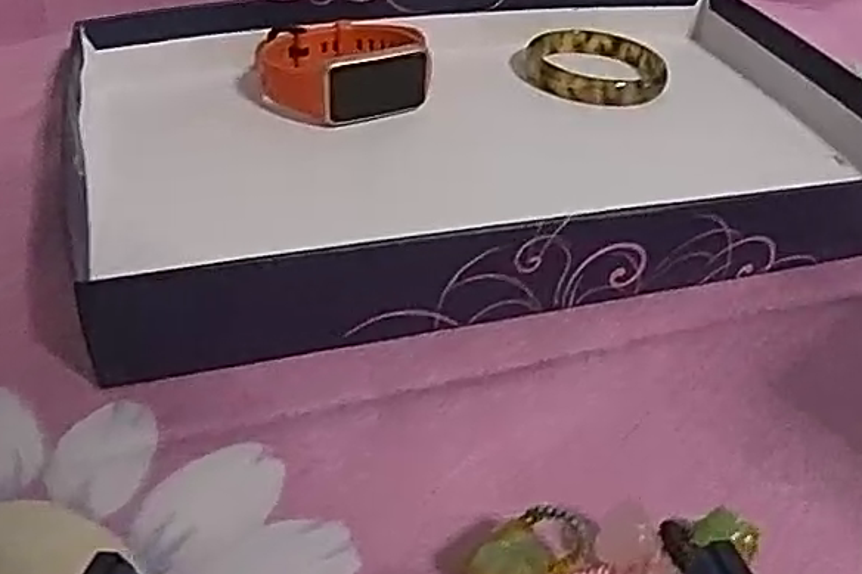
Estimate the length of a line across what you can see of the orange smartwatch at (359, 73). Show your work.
Actual size ≈ 6.7 cm
Endpoints: (250, 73), (428, 73)
Apparent size = 428 - 250 = 178 px
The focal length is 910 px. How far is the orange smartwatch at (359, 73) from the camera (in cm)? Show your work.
Distance = focal length * actual size / apparent size = 910 * 6.7 / 178 = 34.3 cm
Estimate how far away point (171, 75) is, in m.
0.352
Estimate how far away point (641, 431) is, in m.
0.215
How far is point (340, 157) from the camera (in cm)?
30.8
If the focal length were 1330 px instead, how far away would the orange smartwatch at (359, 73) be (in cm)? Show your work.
Distance = focal length * actual size / apparent size = 1330 * 6.7 / 178 = 50.1 cm
